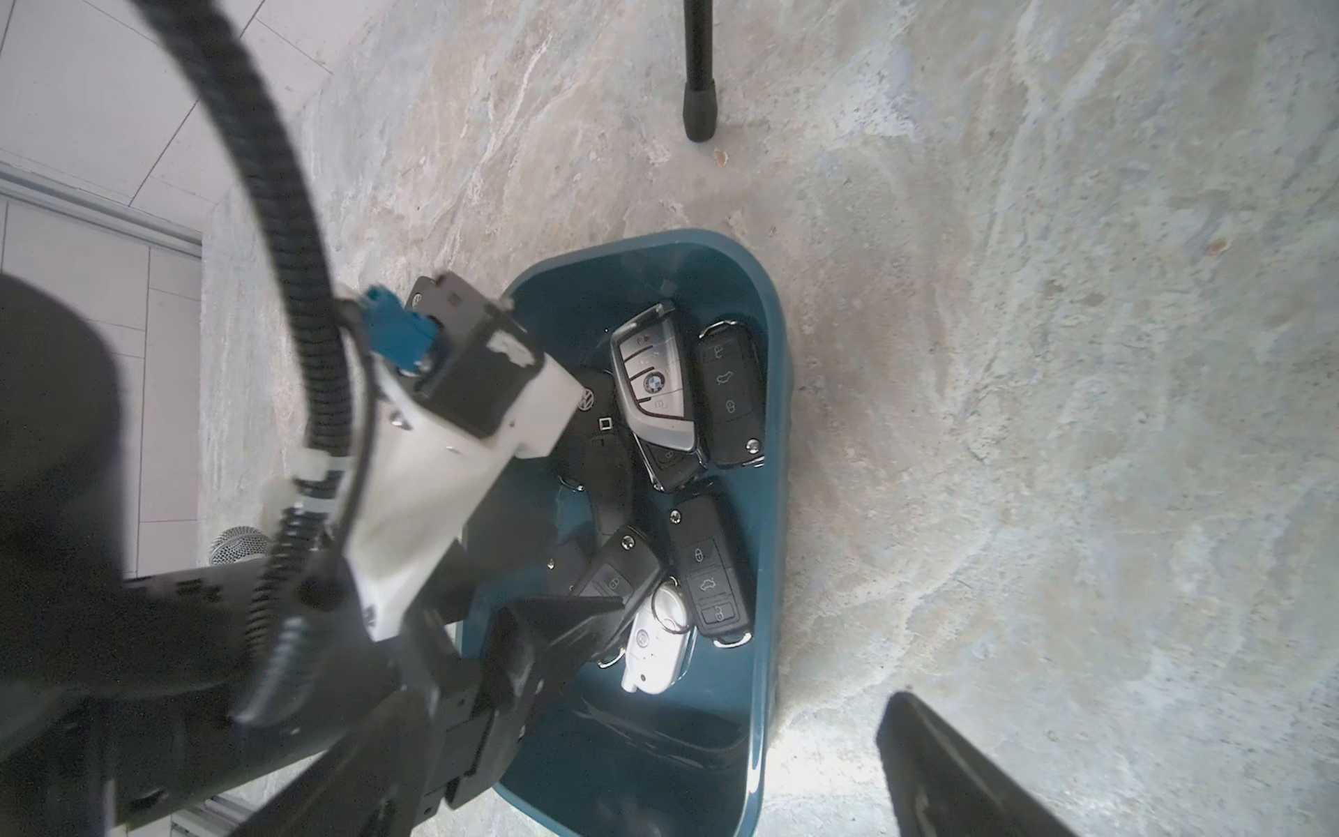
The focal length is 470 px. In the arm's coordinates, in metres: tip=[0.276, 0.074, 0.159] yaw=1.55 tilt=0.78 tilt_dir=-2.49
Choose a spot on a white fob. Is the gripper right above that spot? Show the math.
White fob: pixel (655, 637)
Where the gripper would land: (774, 625)
Offset right in the image ≈ -0.080 m
Offset up in the image ≈ -0.026 m
Image right, in the arm's axes = (cos(yaw), sin(yaw)) = (cos(1.55), sin(1.55)) = (0.021, 1.000)
Image up, in the arm's axes = (-sin(yaw), cos(yaw)) = (-1.000, 0.021)
Move = offset right × image right + offset up × image up = -0.080 × (0.021, 1.000) + (-0.026) × (-1.000, 0.021) = (0.024, -0.081) m
Goal = tip + move = (0.276, 0.074) + (0.024, -0.081) = (0.300, -0.007) m
Length of the move = √(0.024² + (-0.081)²) = 0.084 m
Lined up (within 0.02 m)? 0.084 ≥ 0.02, so no
